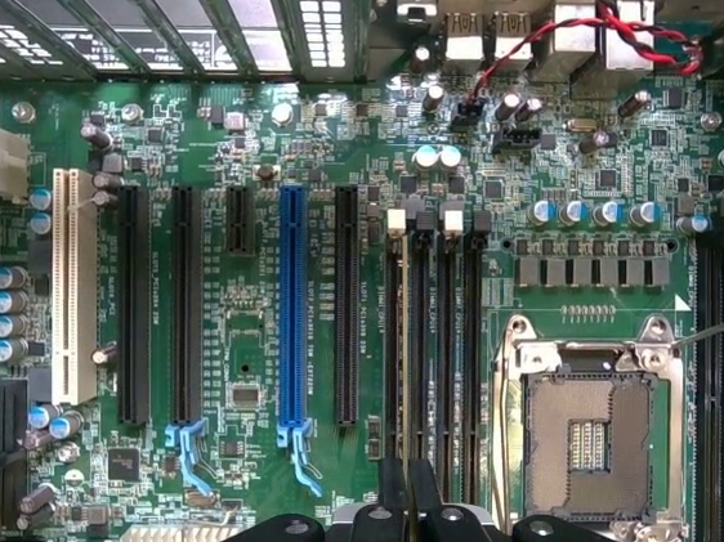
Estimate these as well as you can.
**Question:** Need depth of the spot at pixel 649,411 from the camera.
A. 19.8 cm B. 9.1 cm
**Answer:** A

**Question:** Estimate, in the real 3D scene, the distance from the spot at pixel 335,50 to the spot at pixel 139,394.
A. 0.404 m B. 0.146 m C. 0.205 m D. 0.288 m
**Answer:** B

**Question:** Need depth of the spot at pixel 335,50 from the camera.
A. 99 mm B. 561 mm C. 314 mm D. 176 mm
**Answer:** D

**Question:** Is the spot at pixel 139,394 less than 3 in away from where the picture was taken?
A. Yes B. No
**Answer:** B

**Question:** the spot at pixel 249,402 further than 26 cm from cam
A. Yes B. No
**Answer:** B

